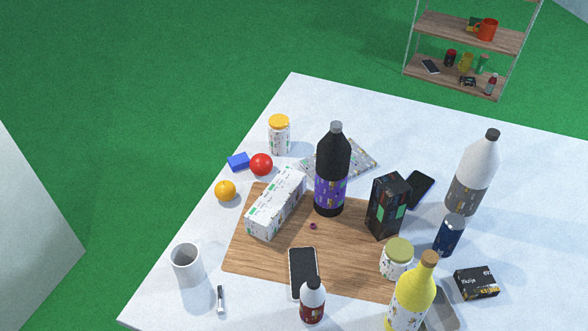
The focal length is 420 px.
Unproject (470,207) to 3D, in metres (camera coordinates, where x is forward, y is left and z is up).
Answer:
(1.124, -0.470, -0.111)

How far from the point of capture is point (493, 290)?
1.019 metres

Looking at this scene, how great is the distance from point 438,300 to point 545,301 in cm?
26.1

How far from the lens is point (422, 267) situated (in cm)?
78.3

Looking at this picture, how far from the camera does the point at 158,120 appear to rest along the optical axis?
2497mm

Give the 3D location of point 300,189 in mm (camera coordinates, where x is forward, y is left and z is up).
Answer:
(1223, -20, -69)

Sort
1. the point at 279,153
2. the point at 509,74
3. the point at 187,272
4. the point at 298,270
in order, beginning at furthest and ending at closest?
the point at 509,74, the point at 279,153, the point at 298,270, the point at 187,272

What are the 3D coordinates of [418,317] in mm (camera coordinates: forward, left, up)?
(875, -257, -314)

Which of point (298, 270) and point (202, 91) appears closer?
point (298, 270)

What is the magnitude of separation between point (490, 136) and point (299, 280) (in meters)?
0.572

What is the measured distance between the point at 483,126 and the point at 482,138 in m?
0.510

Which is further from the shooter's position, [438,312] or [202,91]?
[202,91]

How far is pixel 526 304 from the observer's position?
3.365 ft

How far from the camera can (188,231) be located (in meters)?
1.169

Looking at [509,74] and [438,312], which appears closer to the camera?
[438,312]

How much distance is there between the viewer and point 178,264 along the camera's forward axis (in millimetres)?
1065

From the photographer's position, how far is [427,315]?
3.290 ft

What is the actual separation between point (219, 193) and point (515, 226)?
83.6cm

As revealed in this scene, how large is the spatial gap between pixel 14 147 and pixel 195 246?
2.716 feet

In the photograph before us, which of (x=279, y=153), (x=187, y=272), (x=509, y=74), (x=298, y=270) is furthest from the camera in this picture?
(x=509, y=74)

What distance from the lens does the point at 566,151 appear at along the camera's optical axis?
1.389 meters

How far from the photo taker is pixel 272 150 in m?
1.358

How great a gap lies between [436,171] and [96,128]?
1956mm
